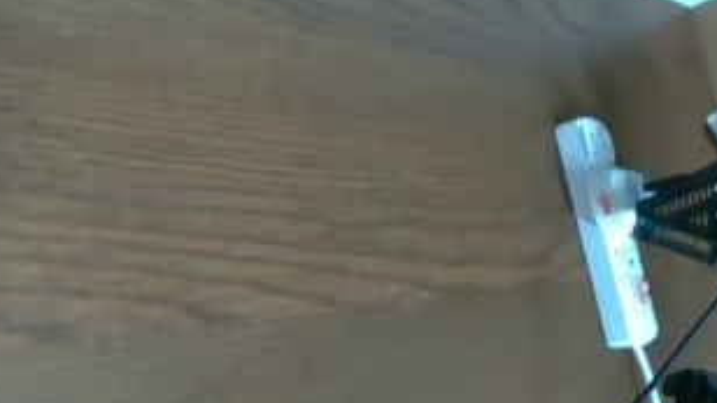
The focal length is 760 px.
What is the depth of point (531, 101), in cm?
70.8
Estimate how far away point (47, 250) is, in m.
0.359
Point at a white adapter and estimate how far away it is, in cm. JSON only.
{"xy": [606, 189], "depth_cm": 66.5}
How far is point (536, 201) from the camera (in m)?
0.662
